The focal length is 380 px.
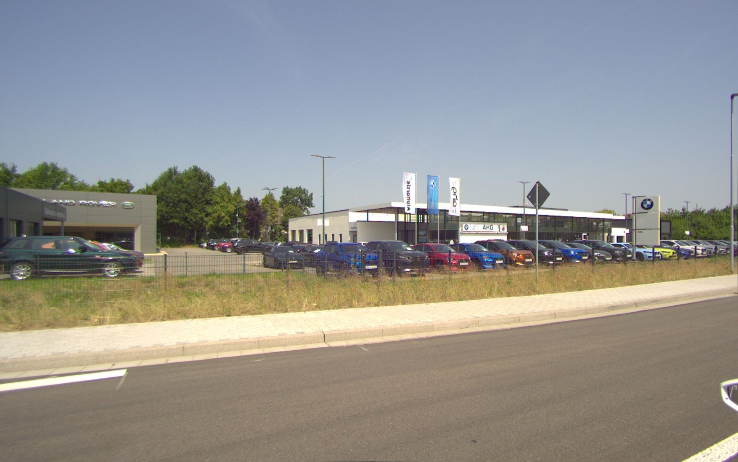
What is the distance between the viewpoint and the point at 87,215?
40.4 m

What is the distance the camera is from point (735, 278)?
1419cm

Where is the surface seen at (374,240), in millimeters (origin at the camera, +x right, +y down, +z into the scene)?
(395, 944, 56601)

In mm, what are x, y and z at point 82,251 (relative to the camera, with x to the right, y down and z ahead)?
(-12073, 699, 15815)

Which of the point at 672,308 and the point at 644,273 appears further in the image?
the point at 644,273

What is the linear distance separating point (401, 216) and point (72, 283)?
53.7m

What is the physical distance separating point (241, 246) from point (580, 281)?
37.8 m

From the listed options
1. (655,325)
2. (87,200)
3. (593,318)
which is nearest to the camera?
(655,325)

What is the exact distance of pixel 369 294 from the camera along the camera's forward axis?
864 cm

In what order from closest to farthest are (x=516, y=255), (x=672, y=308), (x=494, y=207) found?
(x=672, y=308) < (x=516, y=255) < (x=494, y=207)

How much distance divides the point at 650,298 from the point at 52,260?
67.9ft

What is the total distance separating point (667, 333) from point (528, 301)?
2.82 metres

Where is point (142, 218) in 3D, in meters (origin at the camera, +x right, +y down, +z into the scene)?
(-26.05, -1.71, 42.89)

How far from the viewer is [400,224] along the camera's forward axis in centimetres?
5903

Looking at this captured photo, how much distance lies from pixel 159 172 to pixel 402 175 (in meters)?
64.2

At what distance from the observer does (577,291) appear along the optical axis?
416 inches

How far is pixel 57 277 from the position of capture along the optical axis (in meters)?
14.7

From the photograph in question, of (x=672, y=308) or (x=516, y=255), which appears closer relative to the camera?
(x=672, y=308)

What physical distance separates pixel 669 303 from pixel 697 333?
380 centimetres

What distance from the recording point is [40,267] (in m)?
15.2

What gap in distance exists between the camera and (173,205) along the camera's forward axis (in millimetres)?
78528

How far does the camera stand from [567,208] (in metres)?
68.1
